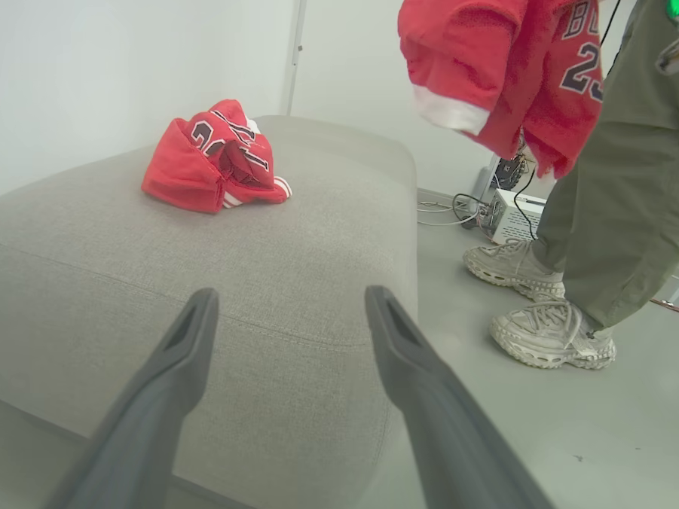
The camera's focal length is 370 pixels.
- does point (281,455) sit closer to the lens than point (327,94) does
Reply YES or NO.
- YES
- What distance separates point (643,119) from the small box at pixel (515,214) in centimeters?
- 85.4cm
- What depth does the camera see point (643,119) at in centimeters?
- 66.0cm
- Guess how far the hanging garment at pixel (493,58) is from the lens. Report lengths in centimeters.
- 24.6cm
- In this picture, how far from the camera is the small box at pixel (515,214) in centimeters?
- 149.4cm
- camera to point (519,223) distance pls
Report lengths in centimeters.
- 148.2cm
